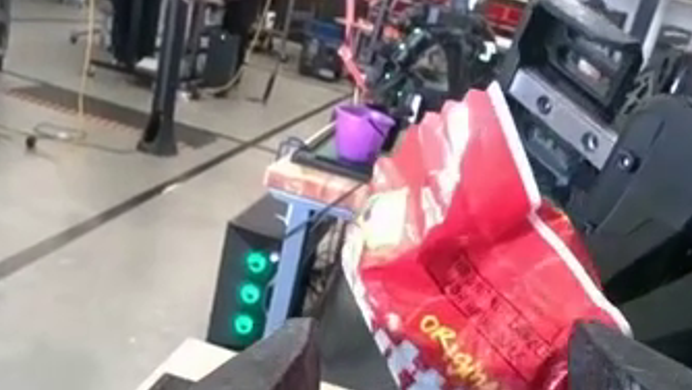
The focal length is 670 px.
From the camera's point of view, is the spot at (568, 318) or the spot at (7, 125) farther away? the spot at (7, 125)
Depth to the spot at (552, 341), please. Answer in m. 0.11 meters
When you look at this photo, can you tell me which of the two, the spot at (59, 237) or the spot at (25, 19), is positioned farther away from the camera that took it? the spot at (25, 19)
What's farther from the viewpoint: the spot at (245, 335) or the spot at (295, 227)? the spot at (245, 335)
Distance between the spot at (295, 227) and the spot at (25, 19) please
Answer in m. 5.22 meters
